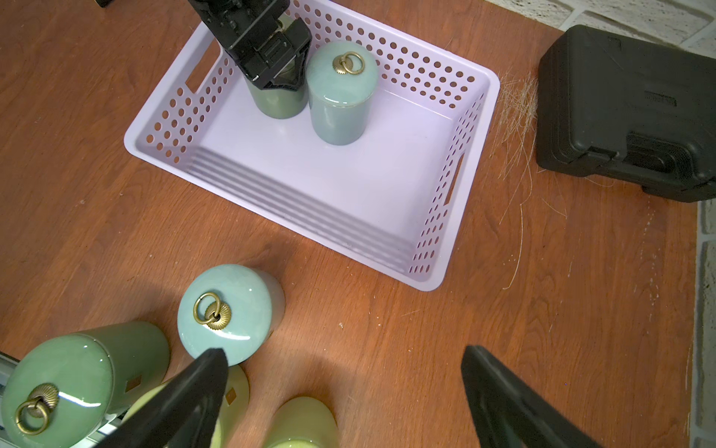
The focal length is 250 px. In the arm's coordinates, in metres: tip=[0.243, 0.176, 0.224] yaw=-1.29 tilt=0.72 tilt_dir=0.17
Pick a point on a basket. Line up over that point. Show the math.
Basket: at (374, 196)
Where the gripper would land: (331, 314)
Gap right in the image ~ 0.054 m
Gap up in the image ~ 0.139 m
Image right, in the arm's axes = (cos(yaw), sin(yaw)) = (cos(-1.29), sin(-1.29)) = (0.277, -0.961)
Image up, in the arm's axes = (-sin(yaw), cos(yaw)) = (0.961, 0.277)
Move = gap right * image right + gap up * image up = 0.054 * (0.277, -0.961) + 0.139 * (0.961, 0.277) = (0.149, -0.013) m
Goal = tip + move = (0.243, 0.176) + (0.149, -0.013) = (0.392, 0.163) m
Distance to move = sqrt(0.149**2 + (-0.013)**2) = 0.150 m
Lined up before moving (within 0.02 m)? 0.150 >= 0.02, so no
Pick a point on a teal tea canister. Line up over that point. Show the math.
Teal tea canister: at (341, 70)
Where the gripper would land: (331, 314)
Gap right in the image ~ 0.003 m
Gap up in the image ~ 0.233 m
Image right, in the arm's axes = (cos(yaw), sin(yaw)) = (cos(-1.29), sin(-1.29)) = (0.277, -0.961)
Image up, in the arm's axes = (-sin(yaw), cos(yaw)) = (0.961, 0.277)
Move = gap right * image right + gap up * image up = 0.003 * (0.277, -0.961) + 0.233 * (0.961, 0.277) = (0.225, 0.062) m
Goal = tip + move = (0.243, 0.176) + (0.225, 0.062) = (0.468, 0.238) m
Distance to move = sqrt(0.225**2 + 0.062**2) = 0.233 m
Lined up before moving (within 0.02 m)? 0.233 >= 0.02, so no
